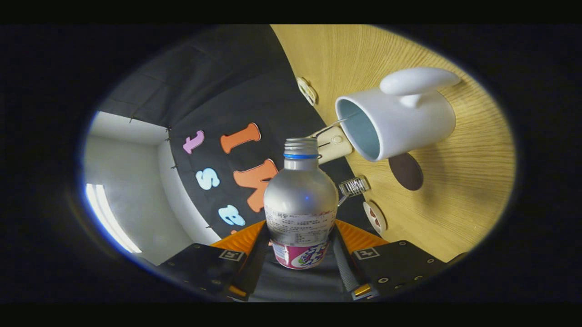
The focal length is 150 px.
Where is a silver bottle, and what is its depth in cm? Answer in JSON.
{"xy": [300, 200], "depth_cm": 9.9}
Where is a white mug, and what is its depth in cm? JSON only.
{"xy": [398, 114], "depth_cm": 8.6}
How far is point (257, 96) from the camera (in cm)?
83.7
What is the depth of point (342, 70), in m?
0.221
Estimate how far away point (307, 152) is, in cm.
10.5
